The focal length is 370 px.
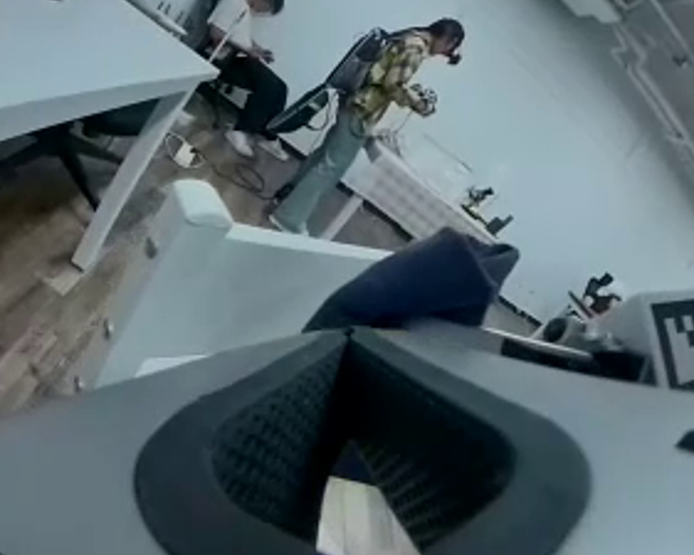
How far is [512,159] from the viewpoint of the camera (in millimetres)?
3280

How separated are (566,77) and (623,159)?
1208 mm

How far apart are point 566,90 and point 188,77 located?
3639 millimetres

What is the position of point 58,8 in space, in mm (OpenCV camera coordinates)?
(-458, -378, 382)

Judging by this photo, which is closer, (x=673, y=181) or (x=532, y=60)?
(x=532, y=60)

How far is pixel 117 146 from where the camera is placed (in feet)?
4.67

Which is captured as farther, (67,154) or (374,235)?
(374,235)

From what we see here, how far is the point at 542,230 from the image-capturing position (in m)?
3.71

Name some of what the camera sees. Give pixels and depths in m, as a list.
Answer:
- cloth (421, 270): 0.159 m

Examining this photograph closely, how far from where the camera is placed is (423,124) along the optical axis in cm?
306.4

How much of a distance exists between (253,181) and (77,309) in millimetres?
1547

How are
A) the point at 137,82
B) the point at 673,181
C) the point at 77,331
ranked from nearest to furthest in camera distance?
the point at 137,82
the point at 77,331
the point at 673,181

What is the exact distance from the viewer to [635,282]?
4.22 m

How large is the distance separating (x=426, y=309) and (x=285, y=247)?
9.3 centimetres

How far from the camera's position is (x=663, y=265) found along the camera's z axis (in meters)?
4.14

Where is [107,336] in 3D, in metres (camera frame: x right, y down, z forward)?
(-0.125, 0.038, 0.185)

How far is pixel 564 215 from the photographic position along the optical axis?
3641 mm

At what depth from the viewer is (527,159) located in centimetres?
328.8
